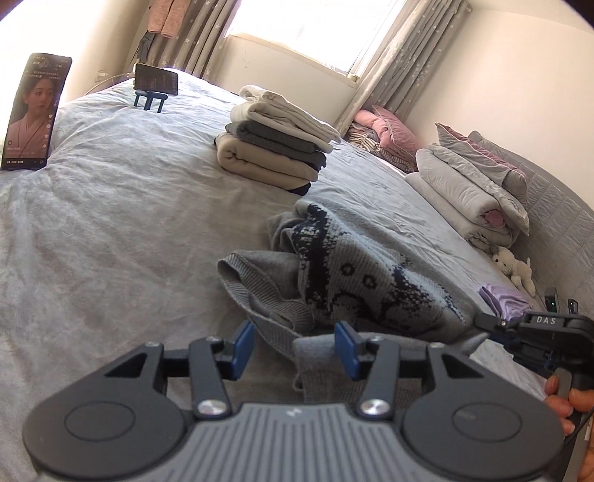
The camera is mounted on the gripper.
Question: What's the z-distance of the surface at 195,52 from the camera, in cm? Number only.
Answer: 166.5

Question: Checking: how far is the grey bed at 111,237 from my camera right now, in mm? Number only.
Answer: 224

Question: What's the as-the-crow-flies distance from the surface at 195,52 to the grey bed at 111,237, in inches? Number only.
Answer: 89.9

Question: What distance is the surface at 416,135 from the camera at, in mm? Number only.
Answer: 2359

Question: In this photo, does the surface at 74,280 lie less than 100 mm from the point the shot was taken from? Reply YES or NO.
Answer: NO

